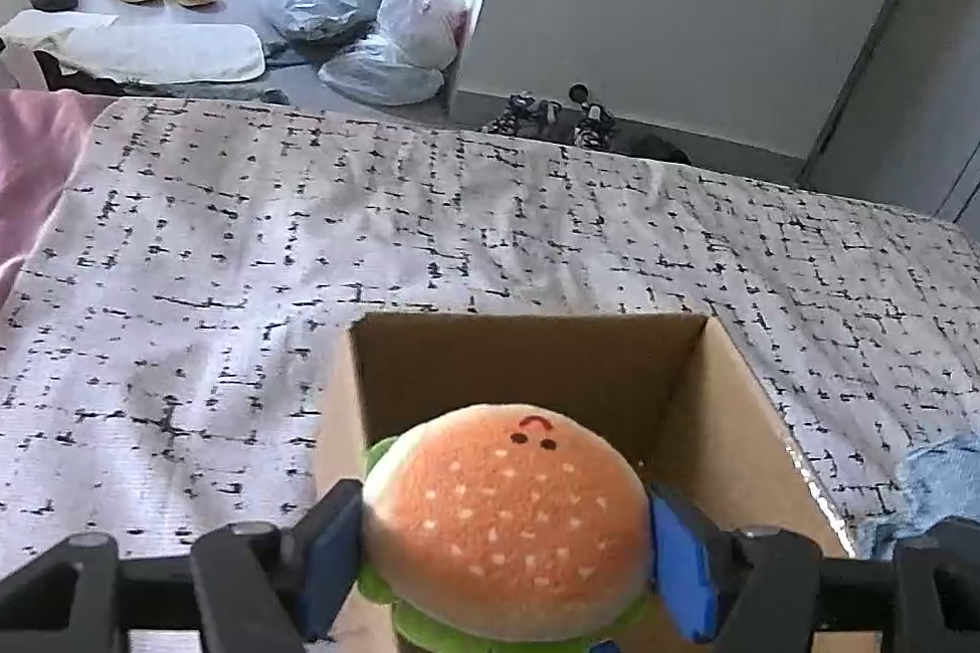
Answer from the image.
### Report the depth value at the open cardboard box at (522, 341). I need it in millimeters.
About 299 mm.

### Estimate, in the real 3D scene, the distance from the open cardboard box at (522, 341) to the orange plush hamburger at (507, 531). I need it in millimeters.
About 173 mm.

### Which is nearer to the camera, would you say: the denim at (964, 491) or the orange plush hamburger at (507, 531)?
The orange plush hamburger.

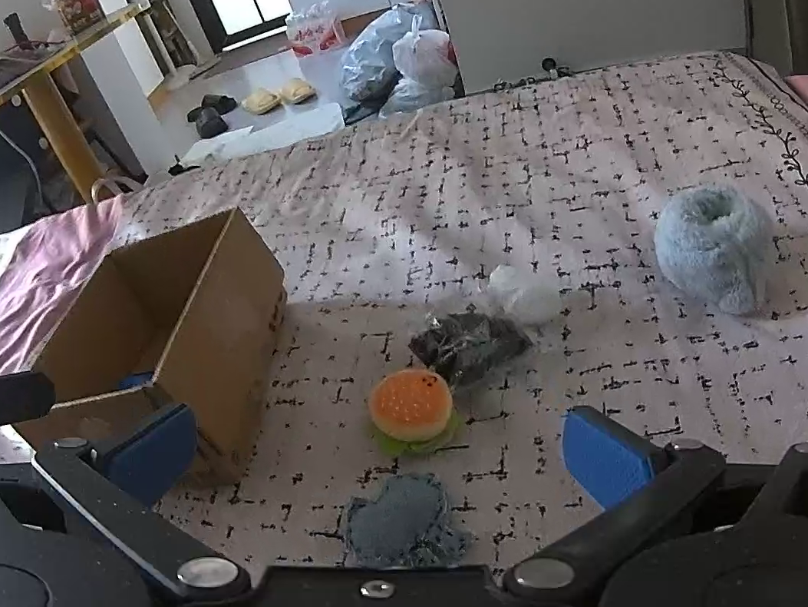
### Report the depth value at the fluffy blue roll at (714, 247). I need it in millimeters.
About 329 mm.

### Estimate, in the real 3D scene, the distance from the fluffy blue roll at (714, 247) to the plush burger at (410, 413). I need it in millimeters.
About 224 mm.

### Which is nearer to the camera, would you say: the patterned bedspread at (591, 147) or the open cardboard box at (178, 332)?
The open cardboard box.

